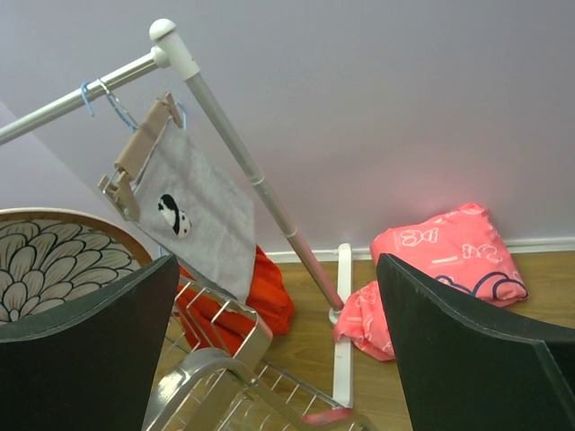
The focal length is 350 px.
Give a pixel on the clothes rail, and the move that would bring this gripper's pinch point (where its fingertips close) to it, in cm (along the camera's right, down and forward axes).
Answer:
(256, 180), offset (-4.0, -7.2, 34.3)

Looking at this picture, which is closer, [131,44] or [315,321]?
[131,44]

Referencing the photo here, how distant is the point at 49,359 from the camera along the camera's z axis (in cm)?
7.1

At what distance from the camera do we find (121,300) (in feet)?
0.329

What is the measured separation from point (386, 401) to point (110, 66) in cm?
78.3

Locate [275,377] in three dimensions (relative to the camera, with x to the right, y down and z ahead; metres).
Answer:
(-0.028, 0.305, 0.669)

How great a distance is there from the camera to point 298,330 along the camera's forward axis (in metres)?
0.728

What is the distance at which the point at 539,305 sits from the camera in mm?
576

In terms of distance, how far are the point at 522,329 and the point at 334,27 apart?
1.794 feet

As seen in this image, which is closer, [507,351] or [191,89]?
[507,351]

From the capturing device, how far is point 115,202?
380mm

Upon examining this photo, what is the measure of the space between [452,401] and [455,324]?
0.019 meters

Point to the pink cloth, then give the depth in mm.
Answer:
(449, 256), 613 mm

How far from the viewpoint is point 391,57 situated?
0.529 meters

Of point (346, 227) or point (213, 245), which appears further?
point (346, 227)

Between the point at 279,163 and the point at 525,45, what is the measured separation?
1.458ft

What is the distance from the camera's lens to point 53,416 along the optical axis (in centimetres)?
7.3

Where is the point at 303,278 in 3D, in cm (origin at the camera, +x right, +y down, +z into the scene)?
(3.1, 14.5, 83.5)

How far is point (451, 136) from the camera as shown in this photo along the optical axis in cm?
58.8
